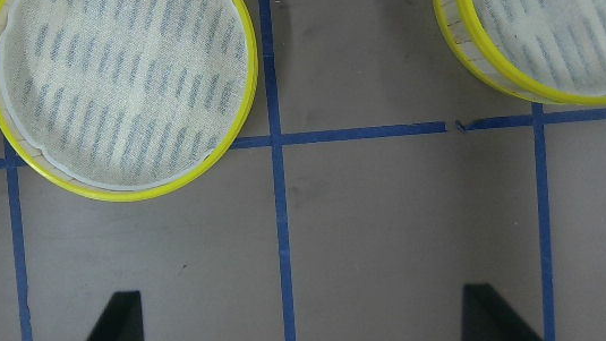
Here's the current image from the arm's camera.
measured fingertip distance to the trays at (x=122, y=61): 0.327 m
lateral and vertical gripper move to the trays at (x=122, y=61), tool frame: 0.129 m to the left, 0.070 m up
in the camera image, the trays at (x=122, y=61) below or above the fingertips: above
